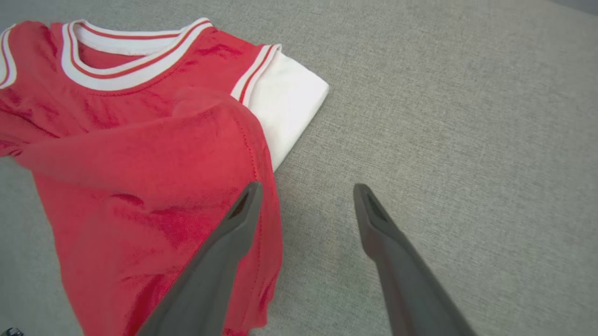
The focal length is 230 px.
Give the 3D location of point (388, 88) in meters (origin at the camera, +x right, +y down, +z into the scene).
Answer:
(0.069, -0.061, 0.174)

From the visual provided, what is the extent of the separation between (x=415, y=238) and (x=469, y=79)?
12.9cm

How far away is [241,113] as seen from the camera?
0.430ft

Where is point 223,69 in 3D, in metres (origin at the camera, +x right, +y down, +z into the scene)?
(-0.060, -0.079, 0.182)

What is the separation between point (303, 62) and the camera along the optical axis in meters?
0.185

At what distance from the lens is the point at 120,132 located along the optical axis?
0.127m

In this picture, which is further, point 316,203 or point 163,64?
point 163,64

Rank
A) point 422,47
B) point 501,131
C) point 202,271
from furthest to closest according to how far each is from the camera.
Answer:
point 422,47 → point 501,131 → point 202,271

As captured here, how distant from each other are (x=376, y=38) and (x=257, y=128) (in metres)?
0.132

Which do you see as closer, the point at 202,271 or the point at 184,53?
the point at 202,271

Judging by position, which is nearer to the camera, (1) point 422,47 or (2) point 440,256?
(2) point 440,256

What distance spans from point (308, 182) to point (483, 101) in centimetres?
14.5

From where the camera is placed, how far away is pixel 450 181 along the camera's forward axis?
0.156m

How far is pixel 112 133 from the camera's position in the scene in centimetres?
12.8

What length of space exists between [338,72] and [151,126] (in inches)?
5.35

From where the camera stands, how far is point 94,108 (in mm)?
184

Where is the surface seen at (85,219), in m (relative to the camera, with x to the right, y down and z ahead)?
(-0.147, 0.036, 0.153)

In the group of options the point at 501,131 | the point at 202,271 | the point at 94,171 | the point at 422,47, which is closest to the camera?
the point at 202,271

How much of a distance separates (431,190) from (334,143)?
0.242 ft

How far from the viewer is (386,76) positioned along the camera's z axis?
0.581 feet

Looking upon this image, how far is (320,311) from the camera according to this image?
14.9 cm

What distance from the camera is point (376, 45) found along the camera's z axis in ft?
0.606

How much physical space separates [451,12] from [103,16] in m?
0.329
